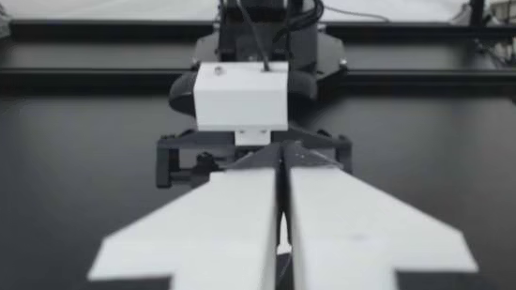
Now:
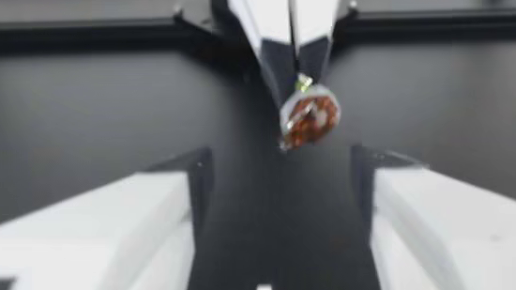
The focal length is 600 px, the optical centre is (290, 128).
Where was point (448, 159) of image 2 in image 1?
[419, 188]
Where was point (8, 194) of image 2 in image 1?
[56, 205]
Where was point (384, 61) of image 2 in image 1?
[369, 110]
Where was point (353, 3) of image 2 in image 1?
[343, 61]
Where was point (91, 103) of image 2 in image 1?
[122, 136]
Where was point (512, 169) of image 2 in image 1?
[471, 198]
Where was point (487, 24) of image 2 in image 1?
[458, 83]
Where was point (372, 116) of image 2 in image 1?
[358, 154]
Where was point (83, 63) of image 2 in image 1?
[115, 104]
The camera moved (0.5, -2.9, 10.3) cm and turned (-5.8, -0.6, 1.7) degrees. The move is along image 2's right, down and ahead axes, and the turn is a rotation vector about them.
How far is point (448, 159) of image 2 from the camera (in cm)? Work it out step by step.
Match in image 1: (419, 188)
Lens distortion: small
Without the rotation = (419, 188) rotated by (5.8, 0.6, -1.7) degrees = (426, 123)
Shift in y = 123 − 159 = -36 px
Pixels from centre = 123 − 128 = -5 px
Depth = (focal length × move down − pixels from centre × move ahead) ÷ shift = (600 × (-2.9) − (-5) × 10.3) ÷ (-36) = (-1740 − (-51.5)) ÷ (-36) = -1688.5 ÷ (-36) = 46.9 cm
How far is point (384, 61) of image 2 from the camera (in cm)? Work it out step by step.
Match in image 1: (369, 110)
Lens distortion: small
Without the rotation = (369, 110) rotated by (5.8, 0.6, -1.7) degrees = (375, 46)
Shift in y = 46 − 61 = -15 px
Pixels from centre = 46 − 128 = -82 px
Depth = (focal length × move down − pixels from centre × move ahead) ÷ shift = (600 × (-2.9) − (-82) × 10.3) ÷ (-15) = (-1740 − (-844.6)) ÷ (-15) = -895.4 ÷ (-15) = 59.7 cm
